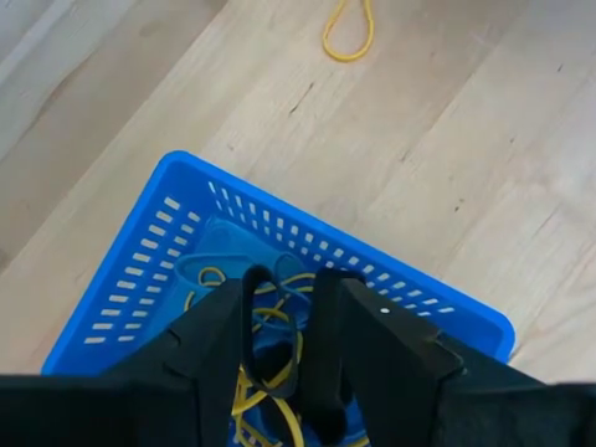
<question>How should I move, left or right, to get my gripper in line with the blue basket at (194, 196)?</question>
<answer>left</answer>
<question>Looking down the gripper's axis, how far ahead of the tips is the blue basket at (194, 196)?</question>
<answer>about 9.0 cm</answer>
